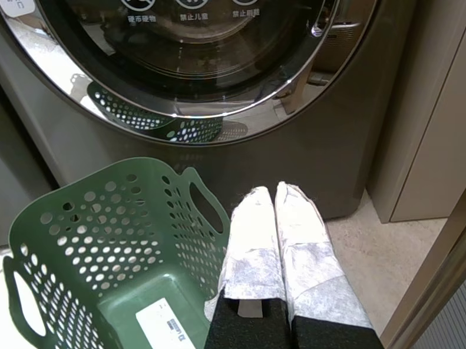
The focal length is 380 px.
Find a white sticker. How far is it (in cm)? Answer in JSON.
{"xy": [165, 333], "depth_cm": 74.9}
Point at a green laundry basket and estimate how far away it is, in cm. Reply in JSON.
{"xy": [118, 248], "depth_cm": 74.5}
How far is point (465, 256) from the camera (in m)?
0.411
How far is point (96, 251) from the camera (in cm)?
71.7
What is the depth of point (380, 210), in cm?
87.9
